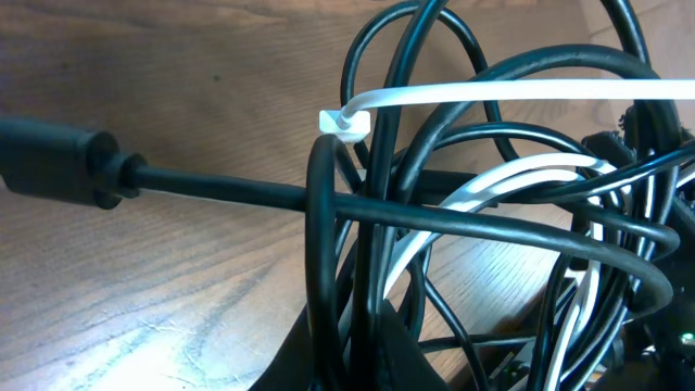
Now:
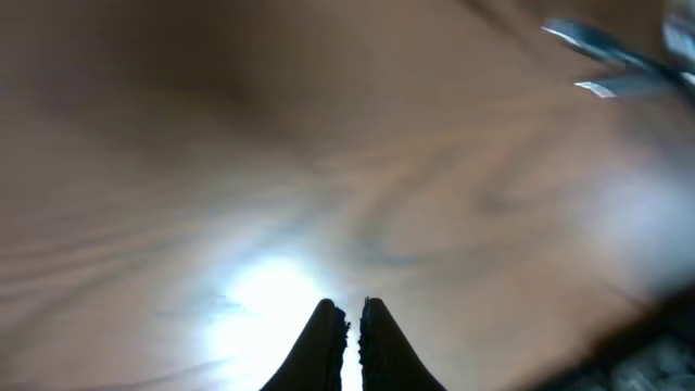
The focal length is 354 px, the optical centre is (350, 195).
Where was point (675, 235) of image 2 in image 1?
[478, 296]
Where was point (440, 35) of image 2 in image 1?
[251, 166]
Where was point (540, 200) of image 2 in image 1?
hidden
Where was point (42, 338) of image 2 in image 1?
out of view
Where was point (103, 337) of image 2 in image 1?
out of view
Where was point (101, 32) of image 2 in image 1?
out of view
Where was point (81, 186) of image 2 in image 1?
out of view
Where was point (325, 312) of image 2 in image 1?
on the gripper
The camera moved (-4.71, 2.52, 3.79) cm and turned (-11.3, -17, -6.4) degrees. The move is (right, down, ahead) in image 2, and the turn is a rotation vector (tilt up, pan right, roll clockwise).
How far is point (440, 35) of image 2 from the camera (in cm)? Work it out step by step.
Match in image 1: (251, 166)
Lens distortion: small
Corrected for the turn = (251, 166) rotated by (11.3, 17, 6.4) degrees = (365, 90)
Disparity in x = 365 - 440 = -75 px
Pixels from centre = 365 - 350 = 15 px
Depth = (focal length × move right - pixels from centre × move ahead) / disparity = (354 × (-4.71) - 15 × 3.79) / (-75) = (-1667.34 - 56.85) / (-75) = -1724.19 / (-75) = 23.0 cm
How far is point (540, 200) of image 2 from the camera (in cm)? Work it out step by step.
Match in image 1: hidden, so can't triangulate
Estimated depth ≈ 26.5 cm
